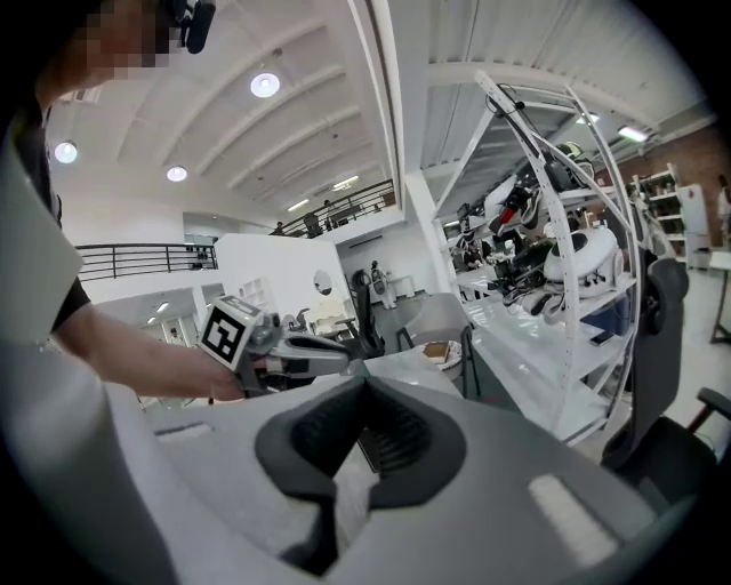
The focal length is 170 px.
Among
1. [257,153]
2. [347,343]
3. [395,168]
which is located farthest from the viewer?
[257,153]

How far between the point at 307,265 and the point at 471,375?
3760 mm

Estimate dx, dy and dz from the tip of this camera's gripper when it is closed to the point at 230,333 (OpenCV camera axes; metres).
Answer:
(-0.159, -0.003, 0.069)

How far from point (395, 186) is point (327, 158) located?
4320mm

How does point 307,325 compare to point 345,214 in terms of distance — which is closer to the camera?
point 307,325

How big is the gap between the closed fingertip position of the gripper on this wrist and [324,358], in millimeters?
123

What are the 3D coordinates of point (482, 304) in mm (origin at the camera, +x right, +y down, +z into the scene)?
(1578, 172, 2080)

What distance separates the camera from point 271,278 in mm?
4127

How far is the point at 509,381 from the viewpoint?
109.6 cm

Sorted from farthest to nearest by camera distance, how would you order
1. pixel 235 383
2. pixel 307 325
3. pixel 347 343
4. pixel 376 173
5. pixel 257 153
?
pixel 376 173 → pixel 257 153 → pixel 307 325 → pixel 347 343 → pixel 235 383

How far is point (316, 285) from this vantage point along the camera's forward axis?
3.98m

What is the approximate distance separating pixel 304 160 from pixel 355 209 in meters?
3.11

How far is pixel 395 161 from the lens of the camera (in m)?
2.38

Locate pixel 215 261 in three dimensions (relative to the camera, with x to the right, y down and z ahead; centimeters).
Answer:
(-530.1, -108.0, 486.8)

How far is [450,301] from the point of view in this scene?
1175 mm

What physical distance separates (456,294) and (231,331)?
106.22 inches

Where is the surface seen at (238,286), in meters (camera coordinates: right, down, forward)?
(-3.735, -0.163, 4.353)

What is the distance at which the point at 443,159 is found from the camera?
96.34 inches

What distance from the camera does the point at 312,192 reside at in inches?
291.14

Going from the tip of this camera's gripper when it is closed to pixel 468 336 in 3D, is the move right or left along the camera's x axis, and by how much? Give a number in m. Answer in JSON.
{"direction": "right", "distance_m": 0.623}

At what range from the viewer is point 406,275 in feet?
18.46

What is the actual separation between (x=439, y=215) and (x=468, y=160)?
132.6cm

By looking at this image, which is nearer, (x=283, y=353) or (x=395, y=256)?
(x=283, y=353)

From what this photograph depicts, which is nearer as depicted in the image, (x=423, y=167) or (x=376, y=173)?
(x=423, y=167)

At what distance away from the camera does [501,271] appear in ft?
2.90

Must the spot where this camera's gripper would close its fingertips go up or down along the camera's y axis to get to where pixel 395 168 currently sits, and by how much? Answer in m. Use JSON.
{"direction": "up", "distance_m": 2.190}

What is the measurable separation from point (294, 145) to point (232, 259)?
4270mm
